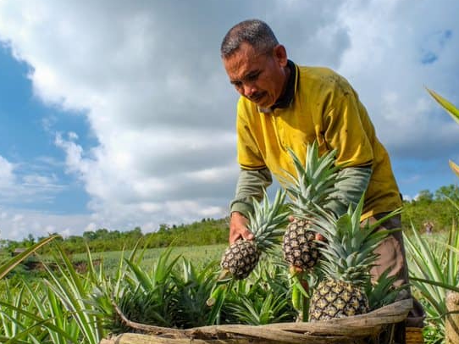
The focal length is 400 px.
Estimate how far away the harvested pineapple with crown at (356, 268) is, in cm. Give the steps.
Edge pixels: (360, 200), (360, 314)
Actual size ≈ 34.0 cm
Size in the image = 314 - 200 = 114 px
Depth = focal length × actual size / size in the image = 400 × 34.0 / 114 = 119.3 cm
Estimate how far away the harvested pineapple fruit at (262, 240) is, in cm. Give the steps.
Edge pixels: (283, 189), (233, 279)
Actual size ≈ 39.5 cm
Size in the image = √((283 - 233)² + (279 - 189)²) = 103 px
Depth = focal length × actual size / size in the image = 400 × 39.5 / 103 = 153.4 cm
